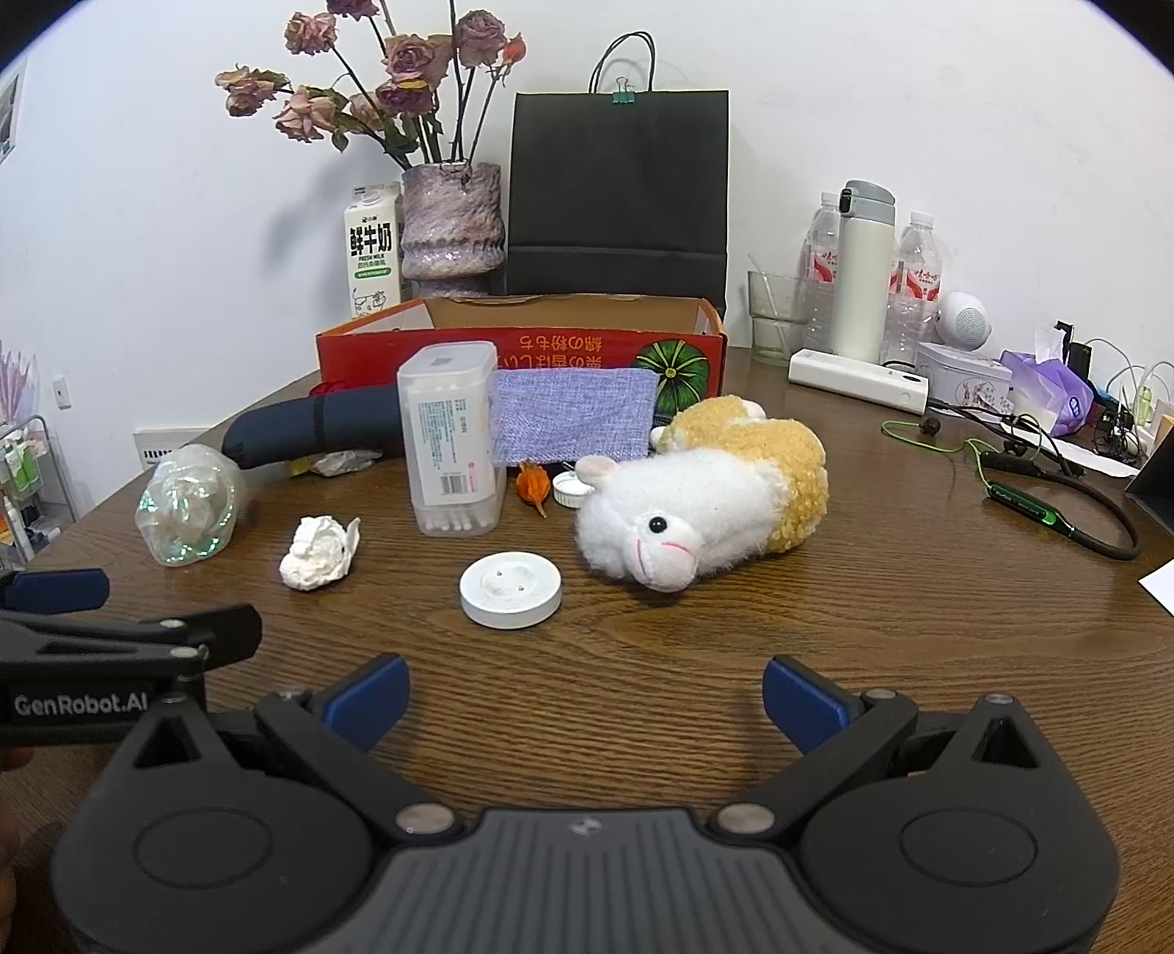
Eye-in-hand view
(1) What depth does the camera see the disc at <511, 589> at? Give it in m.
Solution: Its depth is about 0.213 m.
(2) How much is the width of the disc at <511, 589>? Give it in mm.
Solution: Probably around 41 mm.
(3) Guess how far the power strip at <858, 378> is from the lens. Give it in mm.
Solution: About 485 mm from the camera.
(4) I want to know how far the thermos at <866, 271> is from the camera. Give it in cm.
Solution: The depth is 49.1 cm.
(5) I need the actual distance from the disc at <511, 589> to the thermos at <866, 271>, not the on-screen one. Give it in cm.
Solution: My estimate is 53.1 cm.
